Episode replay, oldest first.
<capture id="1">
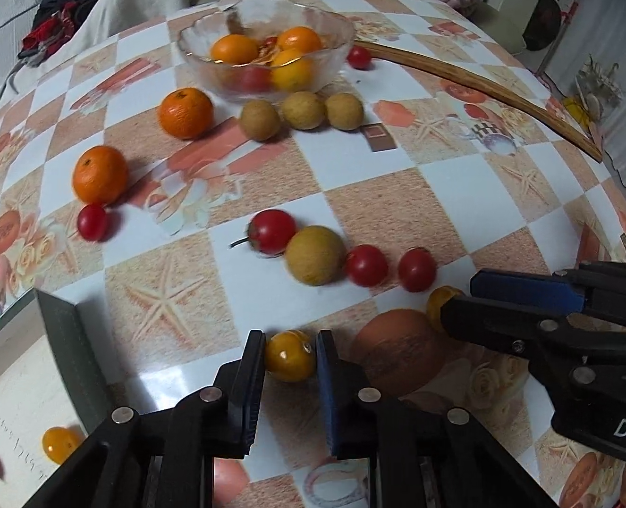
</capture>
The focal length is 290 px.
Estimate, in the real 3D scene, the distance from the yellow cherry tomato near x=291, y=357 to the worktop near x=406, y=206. 0.105 m
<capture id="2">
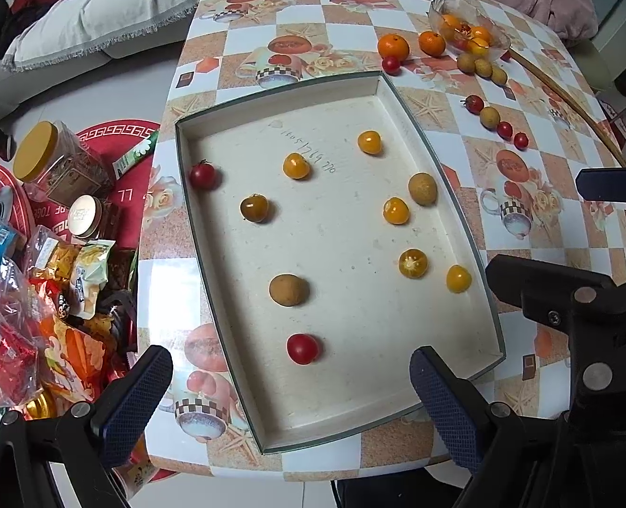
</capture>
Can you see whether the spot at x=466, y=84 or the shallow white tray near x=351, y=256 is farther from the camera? the spot at x=466, y=84
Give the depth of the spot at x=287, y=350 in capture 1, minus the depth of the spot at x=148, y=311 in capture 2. -0.118 m
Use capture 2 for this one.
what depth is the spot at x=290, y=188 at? 0.246 m
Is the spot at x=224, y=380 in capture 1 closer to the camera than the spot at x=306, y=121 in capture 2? yes
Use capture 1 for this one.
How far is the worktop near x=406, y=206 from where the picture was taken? 0.159 m
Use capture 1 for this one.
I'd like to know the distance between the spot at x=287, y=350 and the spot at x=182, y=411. 0.049 m
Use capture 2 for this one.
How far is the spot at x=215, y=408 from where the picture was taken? 0.208 m
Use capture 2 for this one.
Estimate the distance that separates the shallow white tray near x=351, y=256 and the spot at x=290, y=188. 0.078 m
